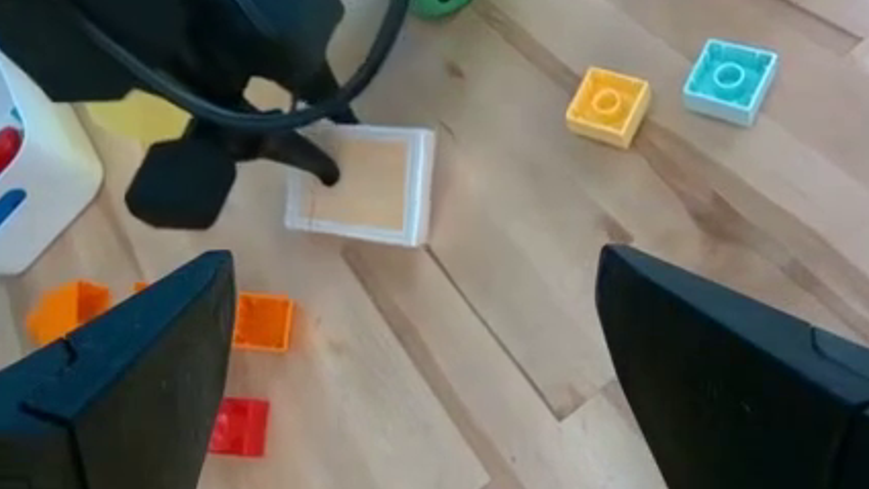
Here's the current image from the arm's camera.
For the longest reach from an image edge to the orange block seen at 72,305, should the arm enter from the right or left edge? Right.
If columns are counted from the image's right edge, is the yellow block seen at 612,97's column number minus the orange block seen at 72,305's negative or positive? Negative.
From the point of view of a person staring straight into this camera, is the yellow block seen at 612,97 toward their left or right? Left.
